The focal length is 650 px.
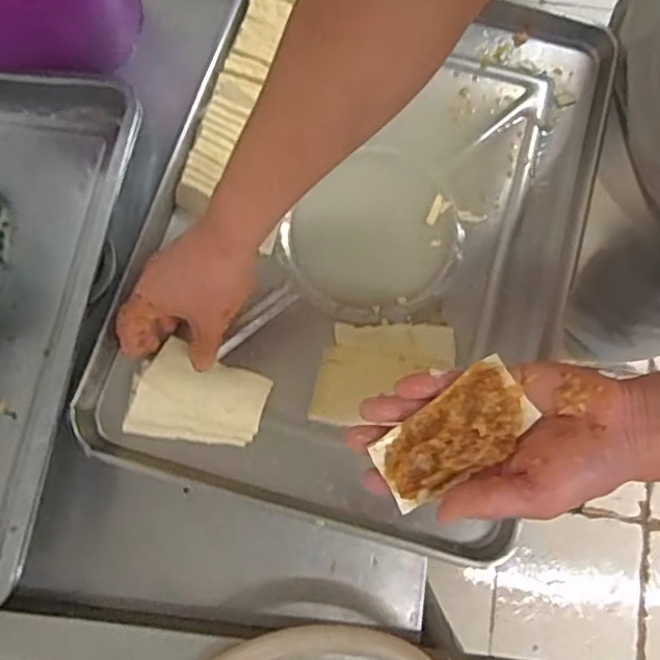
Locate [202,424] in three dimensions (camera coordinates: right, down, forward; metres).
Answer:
(-0.115, 0.085, 0.606)

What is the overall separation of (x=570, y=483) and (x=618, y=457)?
3.6cm

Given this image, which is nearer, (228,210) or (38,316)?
(228,210)

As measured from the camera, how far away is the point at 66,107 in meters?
0.664

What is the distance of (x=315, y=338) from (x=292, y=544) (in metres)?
0.194

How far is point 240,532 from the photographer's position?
623 mm

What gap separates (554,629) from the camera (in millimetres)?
1279

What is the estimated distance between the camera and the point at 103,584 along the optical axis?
60.9 cm

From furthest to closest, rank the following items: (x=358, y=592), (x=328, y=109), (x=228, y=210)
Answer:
(x=358, y=592), (x=228, y=210), (x=328, y=109)

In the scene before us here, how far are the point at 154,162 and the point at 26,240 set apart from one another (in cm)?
16.1

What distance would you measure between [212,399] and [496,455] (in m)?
0.282

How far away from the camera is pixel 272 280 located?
656 millimetres

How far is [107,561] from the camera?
61.8 centimetres

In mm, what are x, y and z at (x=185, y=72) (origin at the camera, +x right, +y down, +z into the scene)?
(-161, -289, 718)

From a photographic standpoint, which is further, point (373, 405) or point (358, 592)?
point (358, 592)

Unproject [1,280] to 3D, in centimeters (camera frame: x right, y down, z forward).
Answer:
(-30.6, -4.8, 62.8)

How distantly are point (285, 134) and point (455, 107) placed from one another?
32.0 centimetres

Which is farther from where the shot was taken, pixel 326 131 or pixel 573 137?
pixel 573 137

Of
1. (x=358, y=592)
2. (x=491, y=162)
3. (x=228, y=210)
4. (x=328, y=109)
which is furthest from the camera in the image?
(x=491, y=162)

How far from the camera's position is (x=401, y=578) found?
0.618 metres

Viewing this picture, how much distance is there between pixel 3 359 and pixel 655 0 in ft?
2.230

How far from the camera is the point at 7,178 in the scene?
66.2cm

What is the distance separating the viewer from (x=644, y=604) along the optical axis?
127.2cm
